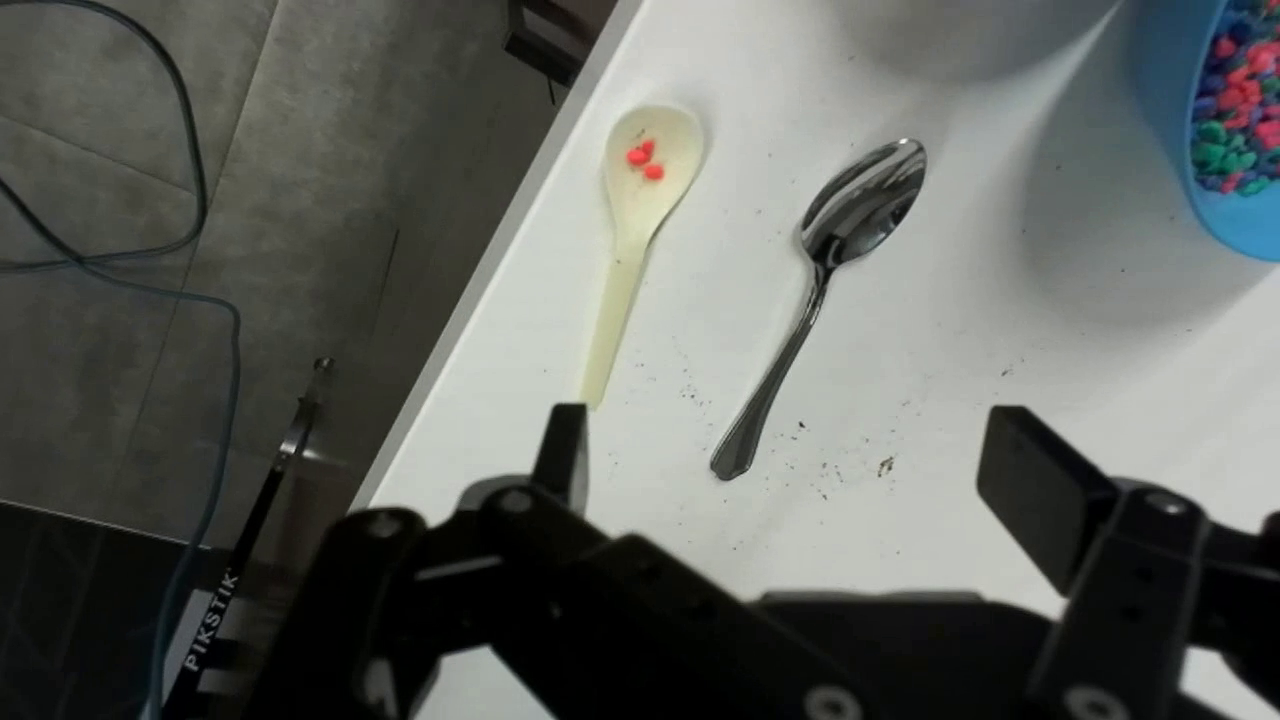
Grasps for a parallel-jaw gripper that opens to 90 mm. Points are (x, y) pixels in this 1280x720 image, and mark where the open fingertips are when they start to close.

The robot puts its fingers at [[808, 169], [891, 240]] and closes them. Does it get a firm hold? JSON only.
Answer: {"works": true}

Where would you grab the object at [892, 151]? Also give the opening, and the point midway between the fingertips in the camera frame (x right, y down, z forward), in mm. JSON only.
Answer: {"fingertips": [[756, 197], [914, 255]], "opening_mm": 82, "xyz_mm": [81, -57, 308]}

